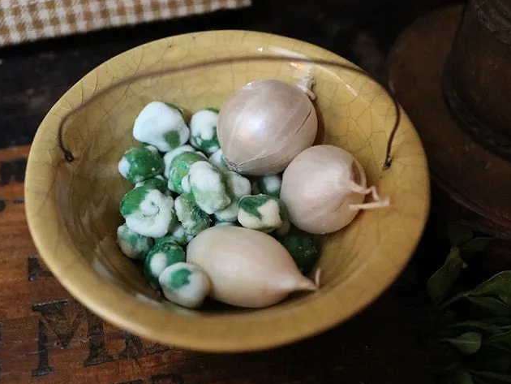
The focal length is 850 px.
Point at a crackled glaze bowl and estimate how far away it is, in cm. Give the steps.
Position in the image: (100, 190)
Opposite edges: (25, 187), (427, 196)
Size in pixels = √((427 − 25)² + (196 − 187)²) = 402 px
Physical size ≈ 9.4 cm
Depth = focal length × physical size / size in pixels = 850 × 9.4 / 402 = 19.9 cm
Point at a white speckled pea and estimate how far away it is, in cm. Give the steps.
Position in the image: (184, 284)
Opposite edges: (161, 273), (207, 295)
Size in pixels = √((207 − 161)² + (295 − 273)²) = 51 px
Physical size ≈ 1.1 cm
Depth = focal length × physical size / size in pixels = 850 × 1.1 / 51 = 18.3 cm
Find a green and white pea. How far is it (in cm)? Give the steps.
Position in the image: (148, 211)
Opposite edges: (123, 197), (173, 225)
Size in pixels = √((173 − 123)² + (225 − 197)²) = 57 px
Physical size ≈ 1.3 cm
Depth = focal length × physical size / size in pixels = 850 × 1.3 / 57 = 19.4 cm
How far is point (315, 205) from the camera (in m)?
0.20
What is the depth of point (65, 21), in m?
0.29
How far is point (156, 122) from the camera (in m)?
0.21
